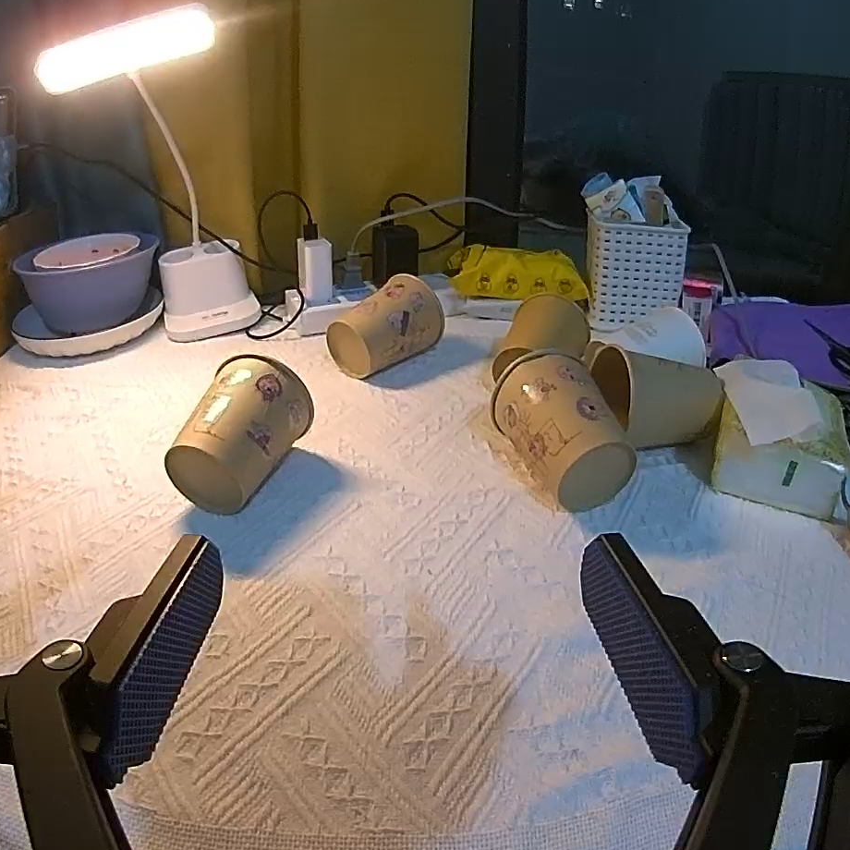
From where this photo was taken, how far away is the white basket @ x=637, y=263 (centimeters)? 51.9 centimeters.
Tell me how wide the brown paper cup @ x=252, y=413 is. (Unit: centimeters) 5.9 centimeters.
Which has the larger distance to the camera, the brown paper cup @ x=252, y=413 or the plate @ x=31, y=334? The plate.
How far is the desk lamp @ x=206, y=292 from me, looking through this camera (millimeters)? 570 millimeters.
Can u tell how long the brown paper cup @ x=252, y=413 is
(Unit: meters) 0.100 meters.
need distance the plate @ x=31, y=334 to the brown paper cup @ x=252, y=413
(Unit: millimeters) 356 millimeters.
